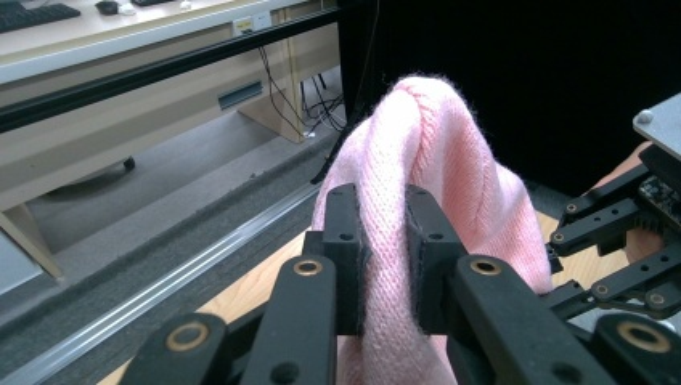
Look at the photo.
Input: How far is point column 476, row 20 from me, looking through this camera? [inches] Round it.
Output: about 48 in
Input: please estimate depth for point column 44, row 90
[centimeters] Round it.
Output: about 95 cm
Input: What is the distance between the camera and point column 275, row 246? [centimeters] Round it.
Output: about 133 cm
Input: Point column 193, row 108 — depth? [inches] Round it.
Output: about 53 in
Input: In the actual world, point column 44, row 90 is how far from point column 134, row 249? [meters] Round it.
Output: about 0.62 m
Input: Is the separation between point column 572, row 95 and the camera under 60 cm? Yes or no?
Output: no
